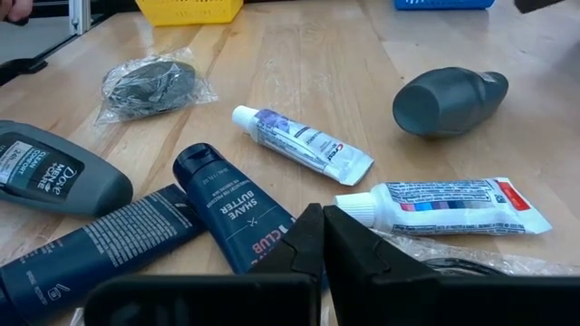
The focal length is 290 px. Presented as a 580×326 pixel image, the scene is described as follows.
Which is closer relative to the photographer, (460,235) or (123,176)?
(460,235)

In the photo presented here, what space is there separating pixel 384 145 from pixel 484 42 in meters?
0.23

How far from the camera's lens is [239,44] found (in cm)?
36.6

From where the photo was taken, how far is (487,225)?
0.14m

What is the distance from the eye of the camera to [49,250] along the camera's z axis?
132 millimetres

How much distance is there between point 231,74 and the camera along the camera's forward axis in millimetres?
304

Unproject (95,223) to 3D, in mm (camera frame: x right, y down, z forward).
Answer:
(-99, 29, 148)

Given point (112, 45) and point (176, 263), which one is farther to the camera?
point (112, 45)

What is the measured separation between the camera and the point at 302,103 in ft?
0.83

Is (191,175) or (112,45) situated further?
(112,45)

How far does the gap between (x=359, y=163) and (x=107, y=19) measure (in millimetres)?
526

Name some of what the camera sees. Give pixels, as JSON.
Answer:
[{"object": "clear bag", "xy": [453, 263]}]

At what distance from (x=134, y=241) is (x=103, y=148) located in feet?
0.38

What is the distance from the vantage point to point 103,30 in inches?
17.63

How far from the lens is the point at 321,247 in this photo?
72mm

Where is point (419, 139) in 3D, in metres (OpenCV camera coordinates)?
(0.091, -0.019, 0.208)

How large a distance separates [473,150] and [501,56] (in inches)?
6.65

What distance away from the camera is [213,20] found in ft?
1.40
